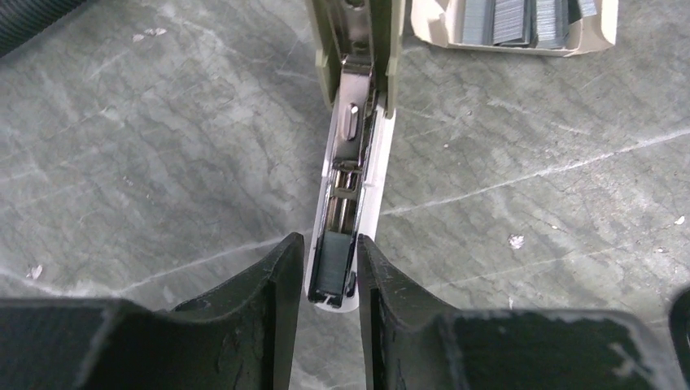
How far away from the viewer does the stapler sit? Use a full sentence.
Answer:
The camera depth at the stapler is 11.5 cm.
How far away from the viewer does the black ribbed hose sit? Use a full sentence.
Answer:
The camera depth at the black ribbed hose is 18.1 cm.
By how much, and which way, is the black ribbed hose off to the side of the gripper? Use a full sentence.
Answer:
Lining my fingers up with the black ribbed hose takes a sideways move of 16.3 cm left.
Could you tell me how far to the left or right the stapler is from the fingers? Use a full sentence.
Answer:
The left/right gap between the gripper fingers and the stapler measures 1.0 cm right.
